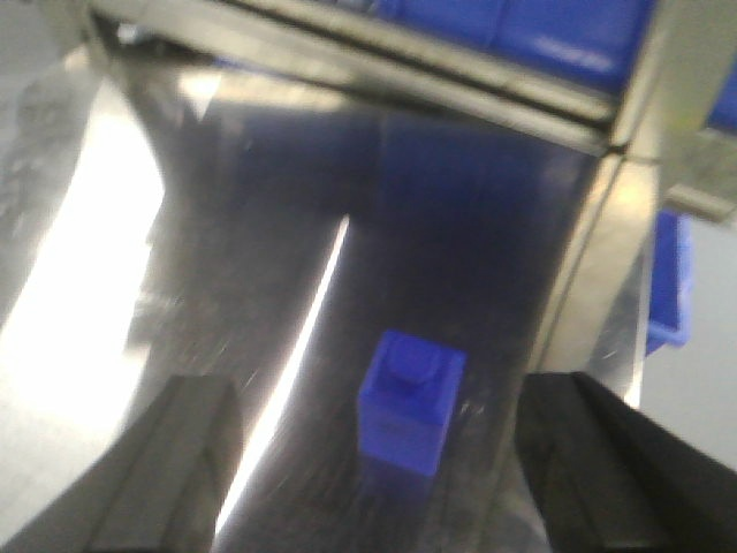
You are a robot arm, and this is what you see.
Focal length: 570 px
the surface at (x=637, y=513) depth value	3.0 in
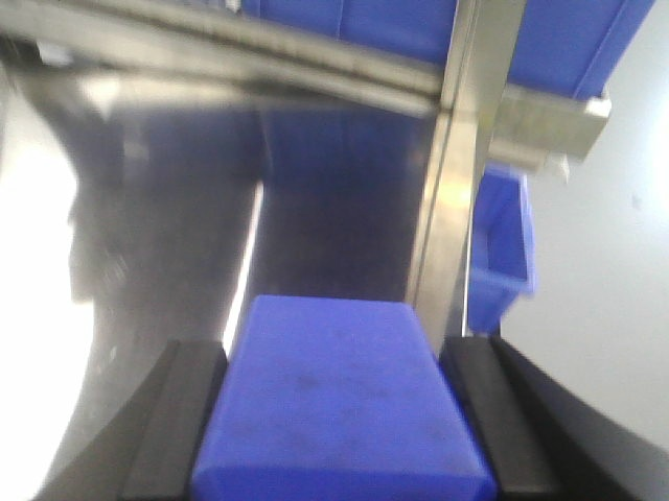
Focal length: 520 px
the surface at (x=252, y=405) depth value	3.3 in
